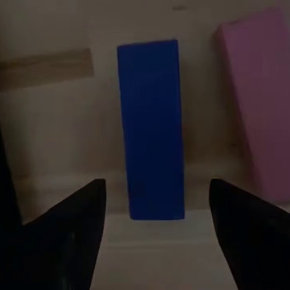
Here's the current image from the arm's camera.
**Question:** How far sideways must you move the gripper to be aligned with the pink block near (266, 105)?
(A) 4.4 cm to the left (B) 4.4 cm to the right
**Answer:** (B) 4.4 cm to the right

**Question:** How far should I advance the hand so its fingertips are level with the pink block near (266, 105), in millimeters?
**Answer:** 11 mm.

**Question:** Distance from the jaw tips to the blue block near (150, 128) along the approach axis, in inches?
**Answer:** 0.5 in.

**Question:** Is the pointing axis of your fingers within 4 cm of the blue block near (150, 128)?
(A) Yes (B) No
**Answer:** (A) Yes

